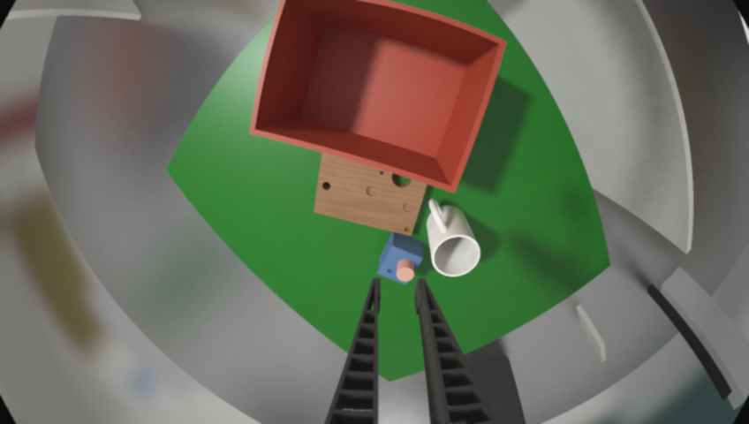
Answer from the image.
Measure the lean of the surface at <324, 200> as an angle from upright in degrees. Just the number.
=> 90
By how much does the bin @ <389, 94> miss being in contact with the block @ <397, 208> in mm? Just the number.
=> 6
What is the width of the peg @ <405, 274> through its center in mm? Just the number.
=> 27
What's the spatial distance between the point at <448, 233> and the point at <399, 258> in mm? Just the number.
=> 100
